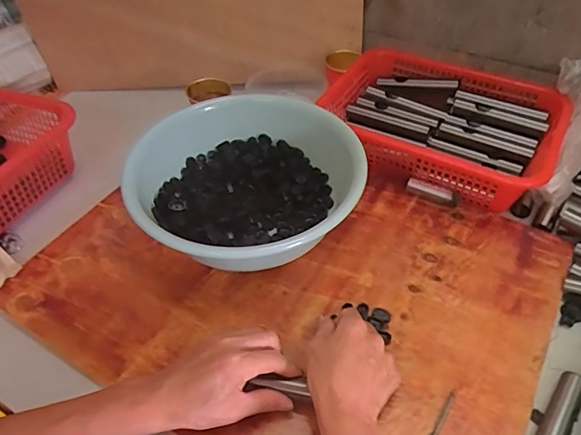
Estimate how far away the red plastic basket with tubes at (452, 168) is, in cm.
73.4
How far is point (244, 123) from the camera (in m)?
0.572
